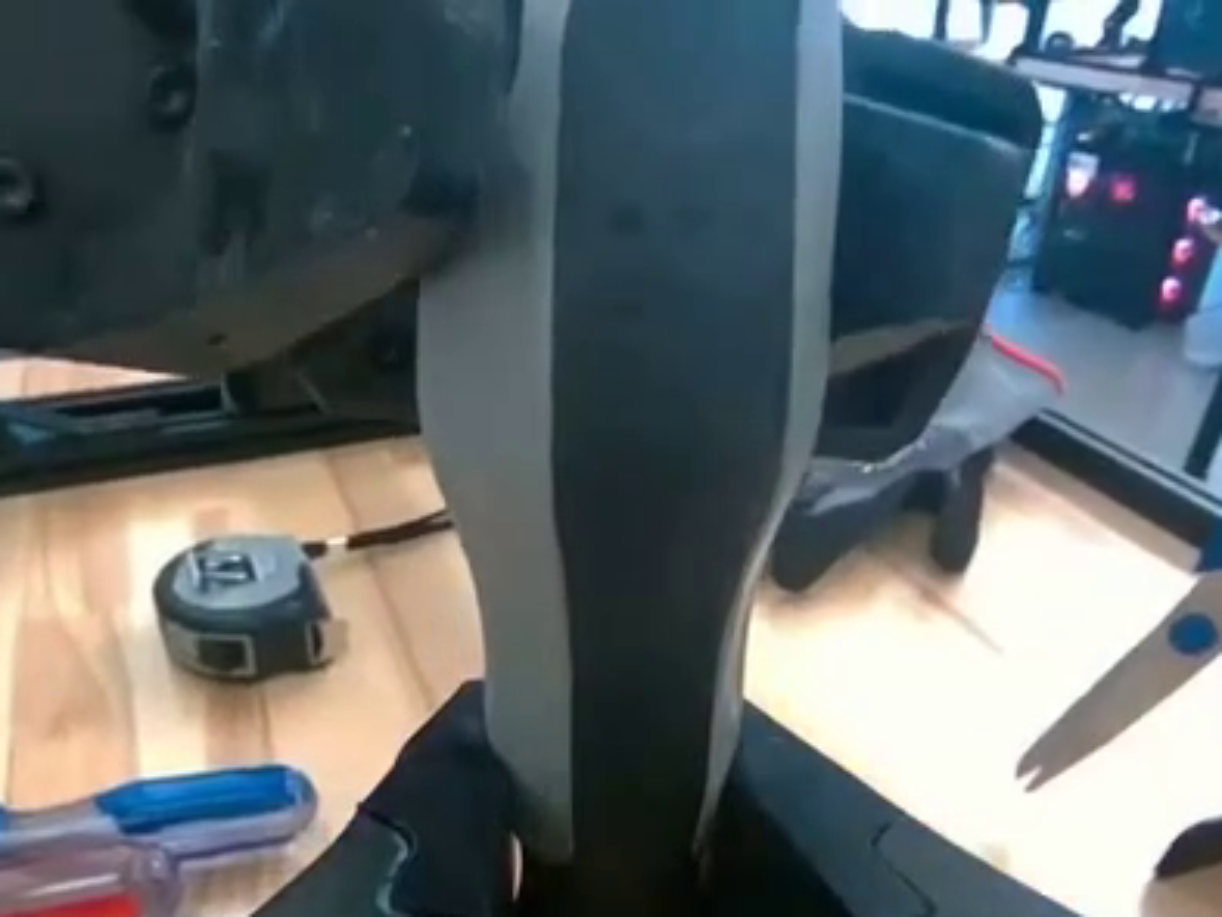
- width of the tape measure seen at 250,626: 5.8 centimetres
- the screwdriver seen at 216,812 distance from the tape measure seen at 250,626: 8.3 centimetres
